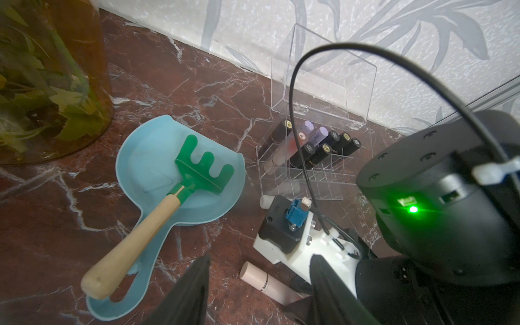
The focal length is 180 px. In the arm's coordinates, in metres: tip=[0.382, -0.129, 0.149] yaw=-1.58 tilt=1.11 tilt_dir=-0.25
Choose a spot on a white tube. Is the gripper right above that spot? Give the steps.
White tube: at (253, 275)
Where the gripper would land: (204, 278)
Offset right in the image ≈ 0.053 m
Offset up in the image ≈ 0.002 m
Image right, in the arm's axes = (cos(yaw), sin(yaw)) = (cos(-1.58), sin(-1.58)) = (-0.009, -1.000)
Image up, in the arm's axes = (-sin(yaw), cos(yaw)) = (1.000, -0.009)
Move = offset right × image right + offset up × image up = 0.053 × (-0.009, -1.000) + 0.002 × (1.000, -0.009) = (0.002, -0.053) m
New position = tip + move = (0.382, -0.129) + (0.002, -0.053) = (0.384, -0.182) m
Length of the move = √(0.002² + (-0.053)²) = 0.053 m
Lined up (within 0.02 m)? 0.053 ≥ 0.02, so no
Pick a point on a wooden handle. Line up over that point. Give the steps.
Wooden handle: at (103, 276)
Where the gripper would land: (204, 278)
Offset right in the image ≈ -0.080 m
Offset up in the image ≈ -0.004 m
Image right, in the arm's axes = (cos(yaw), sin(yaw)) = (cos(-1.58), sin(-1.58)) = (-0.009, -1.000)
Image up, in the arm's axes = (-sin(yaw), cos(yaw)) = (1.000, -0.009)
Move = offset right × image right + offset up × image up = -0.080 × (-0.009, -1.000) + (-0.004) × (1.000, -0.009) = (-0.003, 0.080) m
New position = tip + move = (0.382, -0.129) + (-0.003, 0.080) = (0.379, -0.049) m
Length of the move = √((-0.003)² + 0.080²) = 0.080 m
Lined up to begin with (within 0.02 m)? 0.080 ≥ 0.02, so no
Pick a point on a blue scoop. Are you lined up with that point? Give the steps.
Blue scoop: at (147, 172)
Where the gripper would land: (204, 278)
Offset right in the image ≈ -0.086 m
Offset up in the image ≈ 0.101 m
Image right, in the arm's axes = (cos(yaw), sin(yaw)) = (cos(-1.58), sin(-1.58)) = (-0.009, -1.000)
Image up, in the arm's axes = (-sin(yaw), cos(yaw)) = (1.000, -0.009)
Move = offset right × image right + offset up × image up = -0.086 × (-0.009, -1.000) + 0.101 × (1.000, -0.009) = (0.102, 0.085) m
New position = tip + move = (0.382, -0.129) + (0.102, 0.085) = (0.484, -0.044) m
Length of the move = √(0.102² + 0.085²) = 0.133 m
Lined up (within 0.02 m)? 0.133 ≥ 0.02, so no
